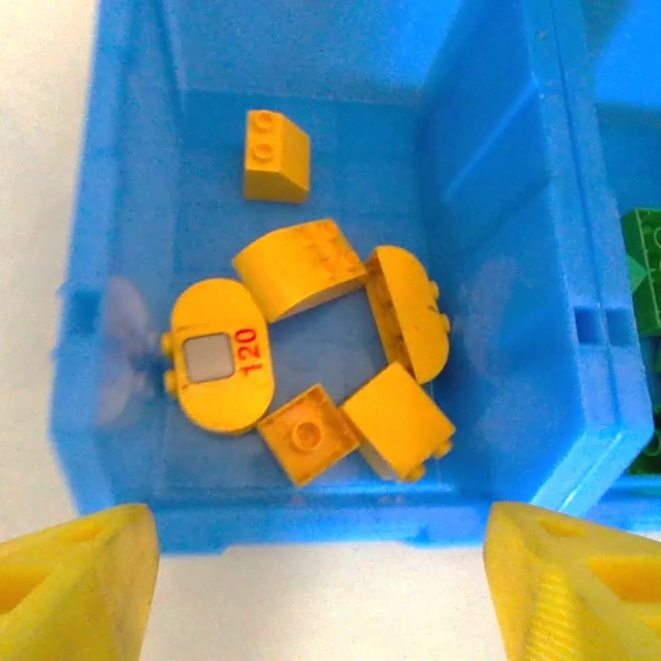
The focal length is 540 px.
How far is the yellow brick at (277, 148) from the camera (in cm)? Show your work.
True span ≈ 4.0 cm
Edge pixels: (275, 200), (279, 113)
Span in the image = √((279 - 275)² + (200 - 113)²) = 87 px
Depth = focal length · true span / span in the image = 540 · 4.0 / 87 = 24.8 cm
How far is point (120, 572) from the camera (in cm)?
7.9
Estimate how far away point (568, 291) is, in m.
0.161
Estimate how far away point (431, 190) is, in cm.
27.2
